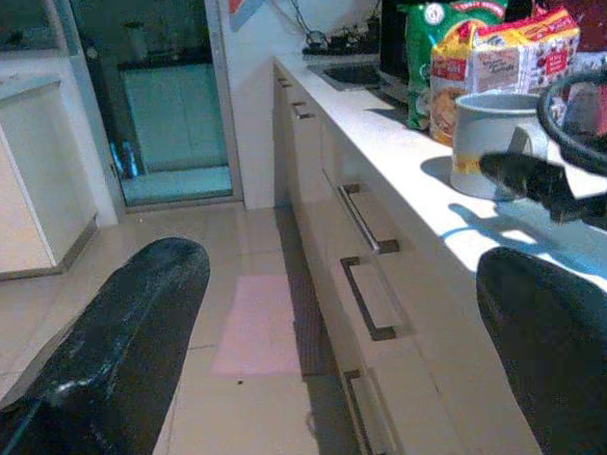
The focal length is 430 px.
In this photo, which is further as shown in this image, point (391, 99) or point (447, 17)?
point (391, 99)

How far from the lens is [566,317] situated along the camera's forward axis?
0.225ft

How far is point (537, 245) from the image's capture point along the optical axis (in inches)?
11.57

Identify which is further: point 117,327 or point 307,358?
point 307,358

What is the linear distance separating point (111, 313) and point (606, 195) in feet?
0.87

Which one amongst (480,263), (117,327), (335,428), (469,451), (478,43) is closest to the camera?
(117,327)

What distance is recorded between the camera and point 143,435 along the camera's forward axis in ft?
0.23

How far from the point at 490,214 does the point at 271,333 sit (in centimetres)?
98.8

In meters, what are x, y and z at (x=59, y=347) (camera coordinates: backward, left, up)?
(-0.062, 0.035, -0.017)

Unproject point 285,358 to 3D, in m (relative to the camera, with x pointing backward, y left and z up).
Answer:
(-1.155, 0.048, -0.357)

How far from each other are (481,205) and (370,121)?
1.089 ft

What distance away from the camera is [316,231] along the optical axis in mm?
1041

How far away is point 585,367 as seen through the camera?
6.4cm

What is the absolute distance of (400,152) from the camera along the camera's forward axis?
506 mm

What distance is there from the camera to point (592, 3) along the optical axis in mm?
473

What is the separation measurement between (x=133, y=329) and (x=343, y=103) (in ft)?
2.52

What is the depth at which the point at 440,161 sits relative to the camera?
0.47 m

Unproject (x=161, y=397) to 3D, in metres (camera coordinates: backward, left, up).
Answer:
(-0.077, 0.026, -0.031)

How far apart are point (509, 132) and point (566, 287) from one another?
0.30 meters

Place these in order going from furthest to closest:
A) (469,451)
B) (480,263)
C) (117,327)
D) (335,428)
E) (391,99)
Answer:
1. (335,428)
2. (391,99)
3. (469,451)
4. (480,263)
5. (117,327)

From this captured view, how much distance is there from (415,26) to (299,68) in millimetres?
741

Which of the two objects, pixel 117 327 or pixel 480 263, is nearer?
pixel 117 327

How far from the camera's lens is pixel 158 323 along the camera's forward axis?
7.2 cm
